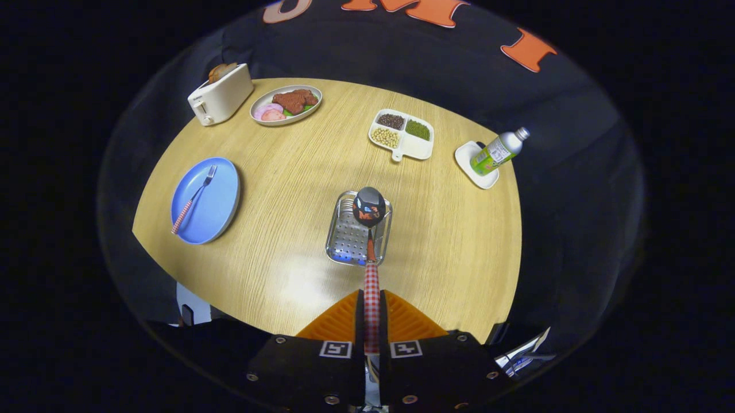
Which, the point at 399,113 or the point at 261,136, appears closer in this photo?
the point at 261,136

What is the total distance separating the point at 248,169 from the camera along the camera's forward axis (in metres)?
0.330

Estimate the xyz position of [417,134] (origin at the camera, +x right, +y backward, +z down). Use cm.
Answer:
(10.9, -40.7, -22.0)

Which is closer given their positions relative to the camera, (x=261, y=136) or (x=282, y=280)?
(x=282, y=280)

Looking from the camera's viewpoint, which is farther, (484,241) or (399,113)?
(399,113)

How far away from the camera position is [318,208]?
12.92 inches

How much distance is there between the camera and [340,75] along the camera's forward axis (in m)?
0.495

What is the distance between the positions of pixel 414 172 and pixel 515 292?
43.7 centimetres

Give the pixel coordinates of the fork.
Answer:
(194, 199)

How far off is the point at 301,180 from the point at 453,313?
426mm

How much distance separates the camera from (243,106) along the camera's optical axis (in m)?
0.392

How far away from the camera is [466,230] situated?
36.2 centimetres

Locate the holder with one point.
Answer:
(340, 232)

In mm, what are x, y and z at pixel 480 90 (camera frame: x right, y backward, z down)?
(367, -418, -479)

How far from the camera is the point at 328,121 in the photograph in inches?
15.86

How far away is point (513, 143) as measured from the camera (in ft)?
0.882

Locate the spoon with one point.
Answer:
[371,252]

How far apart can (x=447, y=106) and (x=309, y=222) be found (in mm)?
656

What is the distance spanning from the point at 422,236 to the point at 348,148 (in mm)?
257

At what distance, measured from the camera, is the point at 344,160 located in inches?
14.56

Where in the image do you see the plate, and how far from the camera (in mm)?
[221,209], 286 mm
